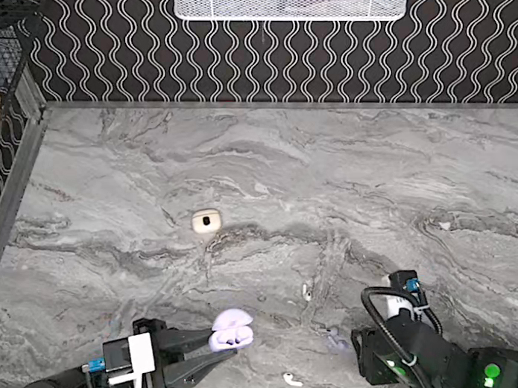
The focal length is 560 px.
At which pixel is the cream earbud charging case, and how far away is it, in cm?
(204, 222), 101.7 cm
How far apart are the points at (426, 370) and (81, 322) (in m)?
0.577
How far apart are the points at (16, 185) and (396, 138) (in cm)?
79.2
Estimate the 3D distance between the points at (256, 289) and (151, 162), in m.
0.354
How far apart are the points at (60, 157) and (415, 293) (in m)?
0.771
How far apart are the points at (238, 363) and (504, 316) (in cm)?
44.8
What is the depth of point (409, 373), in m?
0.610
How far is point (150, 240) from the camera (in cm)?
102.0
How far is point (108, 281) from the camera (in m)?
0.970
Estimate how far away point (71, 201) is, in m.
1.074
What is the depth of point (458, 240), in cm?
102.0
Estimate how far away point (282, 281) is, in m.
0.968
